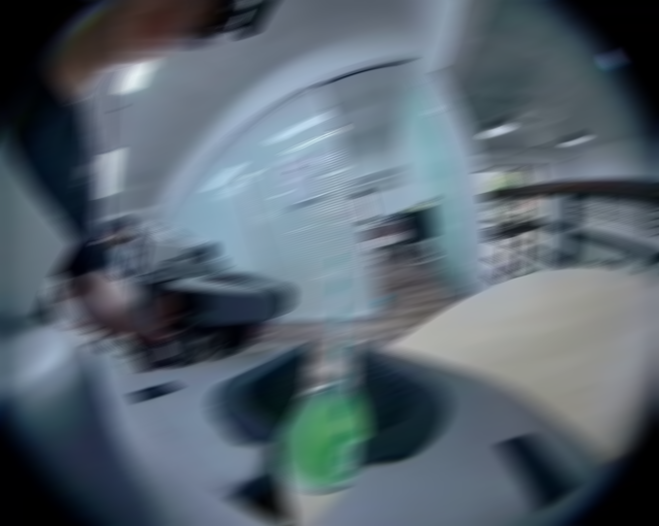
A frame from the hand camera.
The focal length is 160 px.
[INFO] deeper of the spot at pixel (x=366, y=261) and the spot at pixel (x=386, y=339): the spot at pixel (x=366, y=261)
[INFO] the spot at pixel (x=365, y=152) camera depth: 3.18 m
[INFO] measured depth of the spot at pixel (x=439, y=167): 1.22 m
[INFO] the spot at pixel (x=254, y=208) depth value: 1.55 m
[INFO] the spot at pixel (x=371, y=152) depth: 3.16 m
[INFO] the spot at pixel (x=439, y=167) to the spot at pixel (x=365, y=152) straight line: 2.58 m
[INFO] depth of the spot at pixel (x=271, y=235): 1.59 m
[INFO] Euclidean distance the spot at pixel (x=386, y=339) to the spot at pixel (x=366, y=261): 0.70 m
